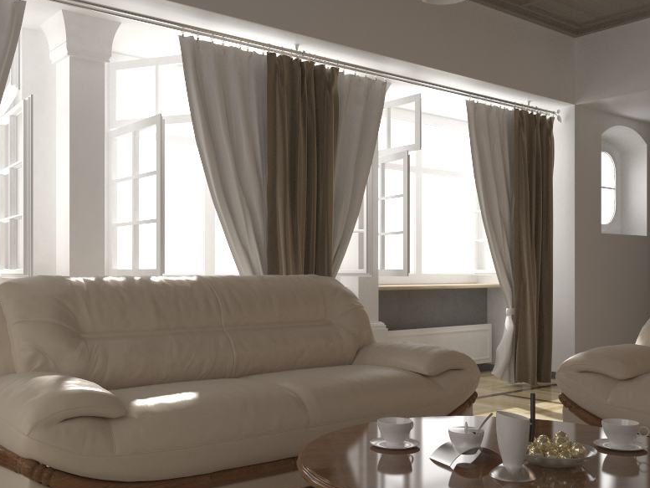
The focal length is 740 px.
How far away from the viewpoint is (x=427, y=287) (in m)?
5.99

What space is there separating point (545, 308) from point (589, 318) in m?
0.53

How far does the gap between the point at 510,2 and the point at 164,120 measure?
2.84 metres

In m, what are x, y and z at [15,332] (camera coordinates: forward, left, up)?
(2.73, 1.15, -0.33)

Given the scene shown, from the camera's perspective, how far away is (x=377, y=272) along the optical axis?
18.0 feet

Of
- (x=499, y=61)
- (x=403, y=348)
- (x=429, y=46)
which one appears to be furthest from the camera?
(x=499, y=61)

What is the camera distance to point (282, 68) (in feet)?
14.5

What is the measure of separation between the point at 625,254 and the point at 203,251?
12.8 feet

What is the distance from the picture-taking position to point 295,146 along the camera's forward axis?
4.45 m

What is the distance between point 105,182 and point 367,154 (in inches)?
66.6

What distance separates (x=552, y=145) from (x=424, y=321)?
180 centimetres

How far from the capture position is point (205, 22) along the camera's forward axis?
13.7 feet

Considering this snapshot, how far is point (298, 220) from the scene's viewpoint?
442cm

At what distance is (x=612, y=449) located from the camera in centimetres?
214

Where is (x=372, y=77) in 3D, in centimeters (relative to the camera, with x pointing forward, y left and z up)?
(535, -34, 119)

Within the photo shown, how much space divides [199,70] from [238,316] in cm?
157

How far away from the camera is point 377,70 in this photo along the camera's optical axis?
4.92m

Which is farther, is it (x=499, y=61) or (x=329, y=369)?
(x=499, y=61)

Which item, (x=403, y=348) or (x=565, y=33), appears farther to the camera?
(x=565, y=33)

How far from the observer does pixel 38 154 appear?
14.0 ft

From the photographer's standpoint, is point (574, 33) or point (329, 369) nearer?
point (329, 369)

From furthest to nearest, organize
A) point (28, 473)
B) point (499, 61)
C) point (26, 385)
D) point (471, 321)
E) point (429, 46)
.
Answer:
1. point (471, 321)
2. point (499, 61)
3. point (429, 46)
4. point (26, 385)
5. point (28, 473)

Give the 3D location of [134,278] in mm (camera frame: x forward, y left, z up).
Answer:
(3215, 830, -150)
